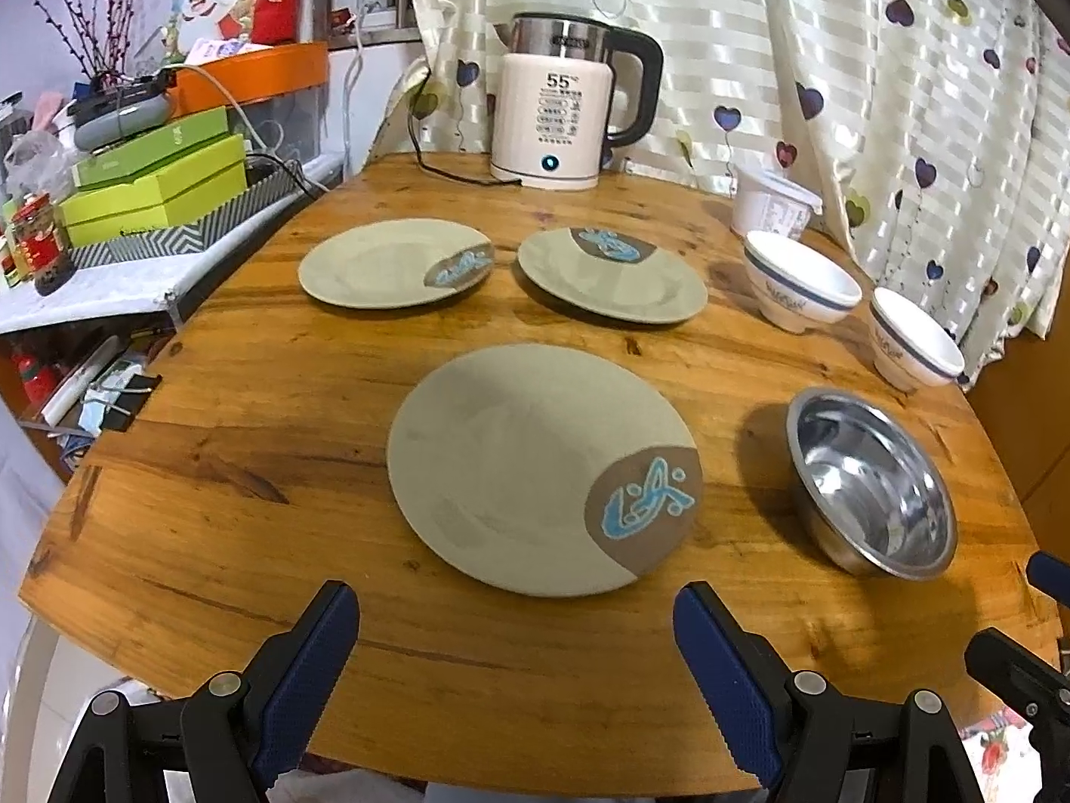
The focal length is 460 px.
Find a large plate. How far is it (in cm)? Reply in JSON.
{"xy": [538, 466], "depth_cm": 22.0}
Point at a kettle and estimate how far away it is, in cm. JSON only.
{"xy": [559, 78], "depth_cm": 39.2}
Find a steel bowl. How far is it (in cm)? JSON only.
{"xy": [874, 500], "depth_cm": 21.9}
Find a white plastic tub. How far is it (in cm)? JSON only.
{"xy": [772, 204], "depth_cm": 41.7}
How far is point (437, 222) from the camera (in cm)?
36.2
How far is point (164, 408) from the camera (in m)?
0.234
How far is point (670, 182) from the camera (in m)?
0.615
